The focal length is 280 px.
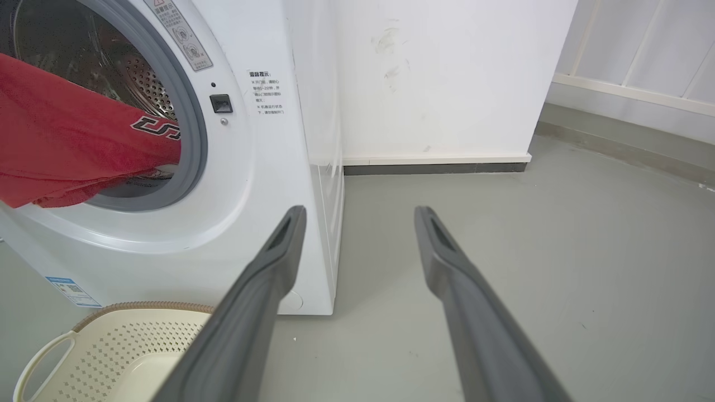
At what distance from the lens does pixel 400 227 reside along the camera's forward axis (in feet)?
2.78

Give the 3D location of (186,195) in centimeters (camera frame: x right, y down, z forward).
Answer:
(-26.3, -0.4, 43.1)

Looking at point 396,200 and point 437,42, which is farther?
point 396,200

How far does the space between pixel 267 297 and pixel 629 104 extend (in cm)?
173.5

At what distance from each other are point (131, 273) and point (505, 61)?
1078mm

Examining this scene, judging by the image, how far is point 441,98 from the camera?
888mm

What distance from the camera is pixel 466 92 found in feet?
2.85

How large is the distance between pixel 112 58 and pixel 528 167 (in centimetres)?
135.3

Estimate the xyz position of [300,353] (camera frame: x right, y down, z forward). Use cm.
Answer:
(-11.2, 32.1, 56.8)

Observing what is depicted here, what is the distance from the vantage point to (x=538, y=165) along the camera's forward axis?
3.492ft

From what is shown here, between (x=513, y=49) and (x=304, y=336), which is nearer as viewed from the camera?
(x=304, y=336)

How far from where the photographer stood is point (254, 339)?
0.07 metres

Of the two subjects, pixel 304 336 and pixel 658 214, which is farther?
pixel 658 214

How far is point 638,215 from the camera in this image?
2.685 feet

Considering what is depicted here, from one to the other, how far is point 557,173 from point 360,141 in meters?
0.74

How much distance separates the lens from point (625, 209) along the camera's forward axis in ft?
2.77

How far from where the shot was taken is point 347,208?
935 mm

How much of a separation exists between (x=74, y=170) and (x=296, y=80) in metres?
0.30

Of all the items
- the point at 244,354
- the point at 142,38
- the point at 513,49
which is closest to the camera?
the point at 244,354

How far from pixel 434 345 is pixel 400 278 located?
17.5 centimetres

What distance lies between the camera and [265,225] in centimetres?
43.3

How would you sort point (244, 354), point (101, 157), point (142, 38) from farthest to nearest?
point (101, 157)
point (142, 38)
point (244, 354)

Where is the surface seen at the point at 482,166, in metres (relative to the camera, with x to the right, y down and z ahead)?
(0.472, -0.117, 1.023)
